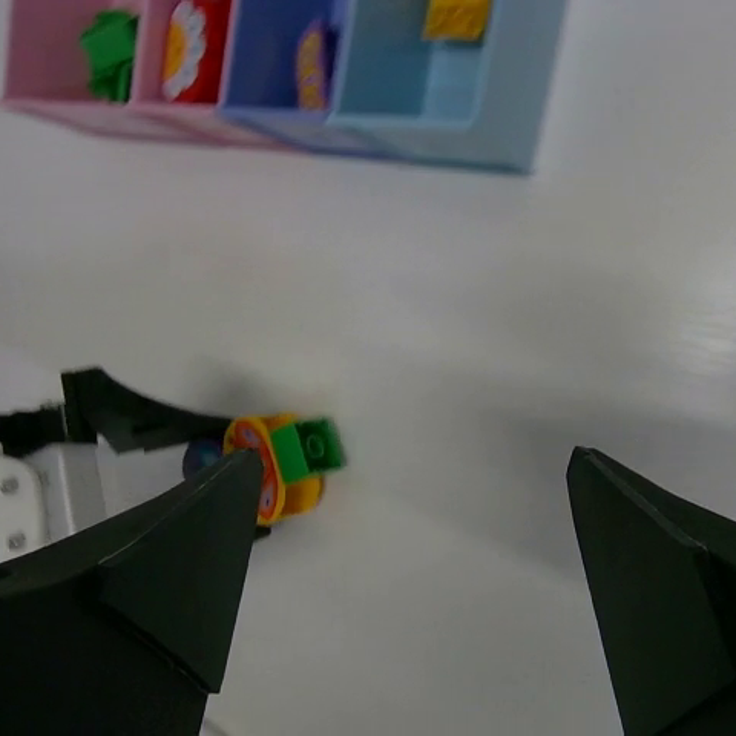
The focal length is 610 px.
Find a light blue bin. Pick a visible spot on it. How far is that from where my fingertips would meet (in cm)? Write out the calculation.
Where the fingertips would meet: at (413, 463), depth ≈ 14.9 cm
Light blue bin: at (442, 103), depth ≈ 32.0 cm
Forward = object depth - fingertip depth = 32.0 - 14.9 = 17.1 cm
Right of the fingertips ≈ 1.2 cm
Down from the fingertips ≈ -16.6 cm
Total distance = sqrt(forward^2 + right^2 + down^2) = sqrt(17.1^2 + 1.2^2 + (-16.6)^2) = 23.9 cm
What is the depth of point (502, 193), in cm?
30.8
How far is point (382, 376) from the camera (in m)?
0.346
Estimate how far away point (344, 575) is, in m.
0.363
